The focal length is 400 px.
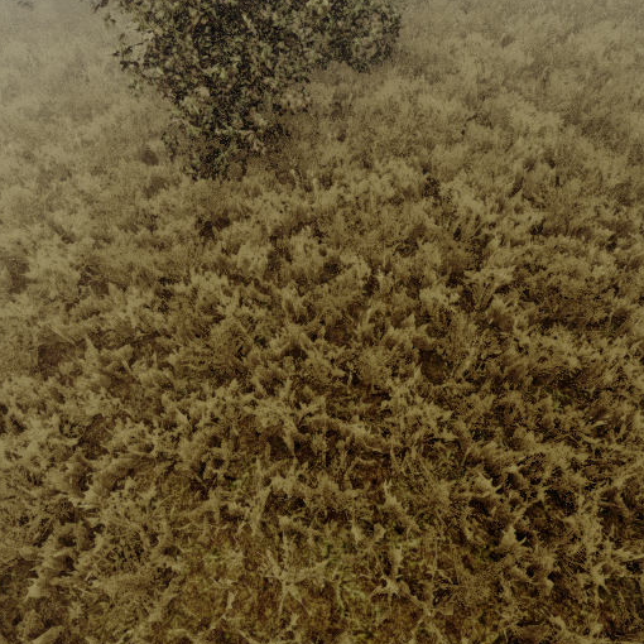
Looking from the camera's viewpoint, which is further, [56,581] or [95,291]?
[95,291]

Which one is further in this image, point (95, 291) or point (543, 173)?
point (543, 173)

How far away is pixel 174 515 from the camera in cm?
357

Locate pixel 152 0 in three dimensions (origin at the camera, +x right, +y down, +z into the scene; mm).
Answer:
(-1970, -3684, 4642)

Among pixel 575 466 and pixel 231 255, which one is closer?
pixel 575 466

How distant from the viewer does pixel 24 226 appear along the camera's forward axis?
5.28 meters

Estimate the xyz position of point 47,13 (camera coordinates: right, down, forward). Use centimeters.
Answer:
(-677, -756, 970)

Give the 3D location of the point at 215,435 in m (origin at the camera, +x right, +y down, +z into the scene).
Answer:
(-1.04, 1.09, 3.78)

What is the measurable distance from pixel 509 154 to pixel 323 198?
3.08 metres

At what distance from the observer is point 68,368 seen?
4438mm

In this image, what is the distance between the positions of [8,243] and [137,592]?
463cm

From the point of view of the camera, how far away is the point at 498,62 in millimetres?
7826

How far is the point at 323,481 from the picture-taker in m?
3.16

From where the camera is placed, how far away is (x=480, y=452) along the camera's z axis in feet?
12.2

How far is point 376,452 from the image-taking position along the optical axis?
12.8ft

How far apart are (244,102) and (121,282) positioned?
2.83m

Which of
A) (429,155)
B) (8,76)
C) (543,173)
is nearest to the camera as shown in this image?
(543,173)

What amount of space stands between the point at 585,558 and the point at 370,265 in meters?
3.57

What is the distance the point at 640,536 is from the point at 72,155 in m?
8.42

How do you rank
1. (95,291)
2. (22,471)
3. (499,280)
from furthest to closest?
1. (95,291)
2. (499,280)
3. (22,471)

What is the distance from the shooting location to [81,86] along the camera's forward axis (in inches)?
301

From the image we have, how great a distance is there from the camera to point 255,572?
3.31 m

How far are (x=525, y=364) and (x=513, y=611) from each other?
208 cm
